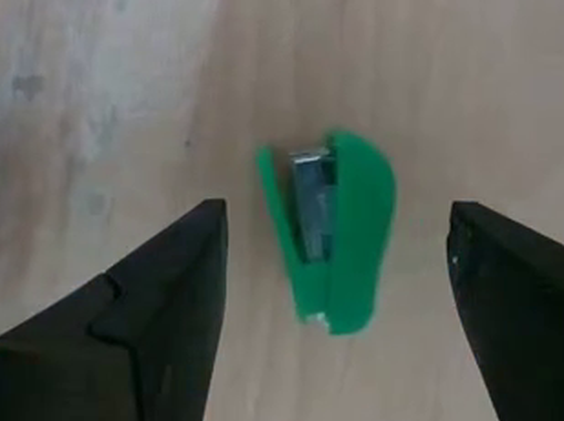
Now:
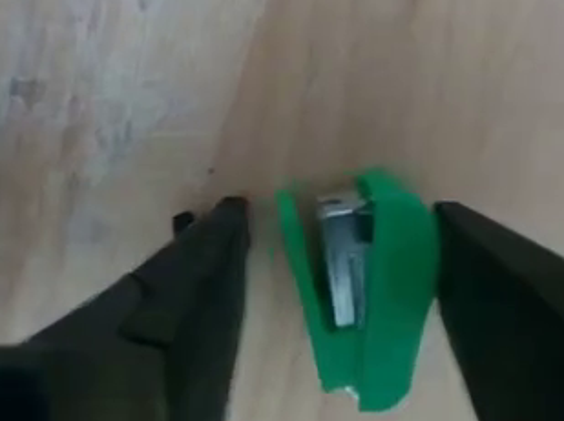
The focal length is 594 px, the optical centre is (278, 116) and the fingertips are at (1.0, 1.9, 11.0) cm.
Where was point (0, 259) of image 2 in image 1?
[13, 233]
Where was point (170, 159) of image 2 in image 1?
[152, 136]
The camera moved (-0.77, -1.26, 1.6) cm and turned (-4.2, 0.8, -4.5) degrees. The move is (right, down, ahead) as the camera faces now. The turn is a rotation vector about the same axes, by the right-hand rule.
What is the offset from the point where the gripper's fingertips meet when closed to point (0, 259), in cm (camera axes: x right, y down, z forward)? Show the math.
Match in image 1: (13, 233)
Lens distortion: small
With the camera's turn undone = (13, 233) rotated by (4.2, -0.8, 4.5) degrees = (-1, 168)
Disparity in y = 168 - 259 = -91 px
Pixels from centre = 168 - 116 = 52 px
Depth = (focal length × move down - pixels from centre × move ahead) / disparity = (594 × (-1.26) - 52 × 1.6) / (-91) = (-748.44 - 83.2) / (-91) = -831.64 / (-91) = 9.1 cm
Right of the camera = (x - centre x) × depth / focal length = (0 - 278) × 9.1 / 594 = -4.3 cm
Down from the camera = (y - centre y) × depth / focal length = (259 - 116) × 9.1 / 594 = 2.2 cm
Offset = (right, down, depth) - fingertips = (-4.3, 2.2, 9.1) - (1.0, 1.9, 11.0) = (-5.3, 0.3, -1.9) cm
Would closing now pinch that exact spot? no
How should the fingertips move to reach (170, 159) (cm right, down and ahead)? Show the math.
Match in image 1: (152, 136)
Lens distortion: small
With the camera's turn undone = (152, 136) rotated by (4.2, -0.8, 4.5) degrees = (144, 82)
Disparity in y = 82 - 159 = -77 px
Pixels from centre = 82 - 116 = -34 px
Depth = (focal length × move down - pixels from centre × move ahead) / disparity = (594 × (-1.26) - (-34) × 1.6) / (-77) = (-748.44 - (-54.4)) / (-77) = -694.04 / (-77) = 9.0 cm
Right of the camera = (x - centre x) × depth / focal length = (170 - 278) × 9.0 / 594 = -1.6 cm
Down from the camera = (y - centre y) × depth / focal length = (159 - 116) × 9.0 / 594 = 0.7 cm
Offset = (right, down, depth) - fingertips = (-1.6, 0.7, 9.0) - (1.0, 1.9, 11.0) = (-2.6, -1.2, -2.0) cm
Would closing now pinch that exact spot? no
